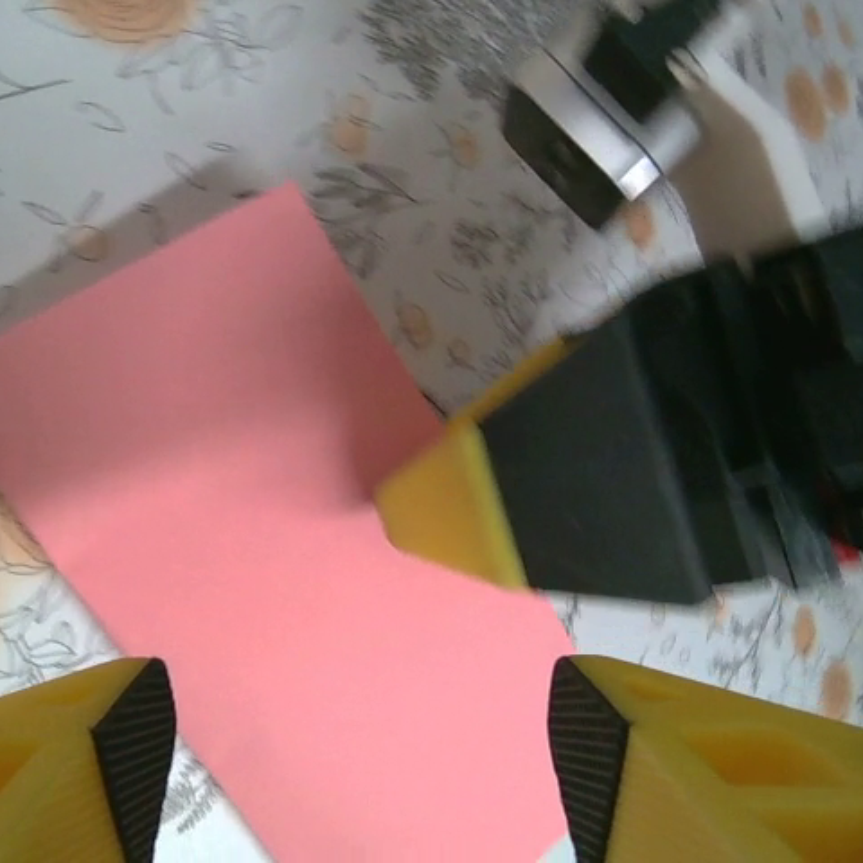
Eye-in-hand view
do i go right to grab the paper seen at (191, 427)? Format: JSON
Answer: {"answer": false}
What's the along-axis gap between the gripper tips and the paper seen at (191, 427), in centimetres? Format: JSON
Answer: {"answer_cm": 8.8}
